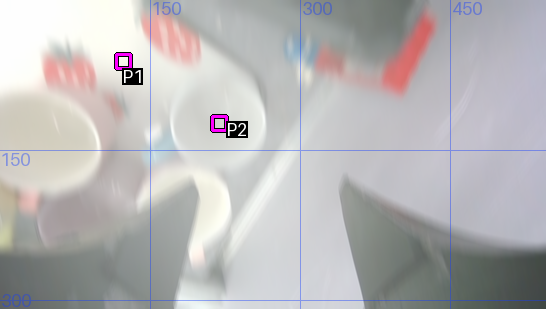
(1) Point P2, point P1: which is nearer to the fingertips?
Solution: point P2
